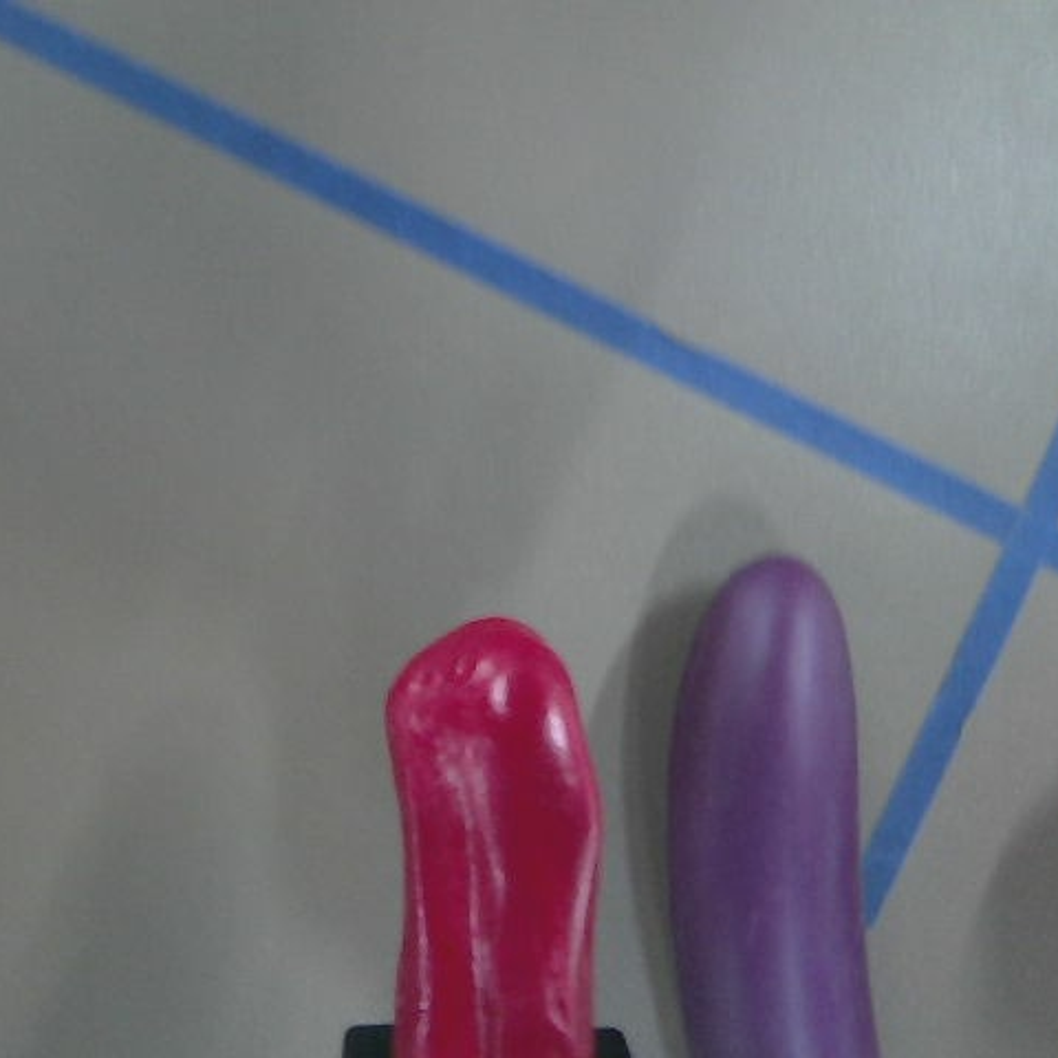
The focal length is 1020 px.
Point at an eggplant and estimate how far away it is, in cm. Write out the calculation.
Location: (761, 772)
Edges: (668, 818), (855, 805)
Span in the image = sqrt((855 - 668)**2 + (818 - 805)**2) = 187 px
Physical span ~ 3.9 cm
Depth = focal length * physical span / span in the image = 1020 * 3.9 / 187 = 21.3 cm
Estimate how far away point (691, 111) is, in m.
0.237
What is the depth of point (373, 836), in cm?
23.4
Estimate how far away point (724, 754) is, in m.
0.218
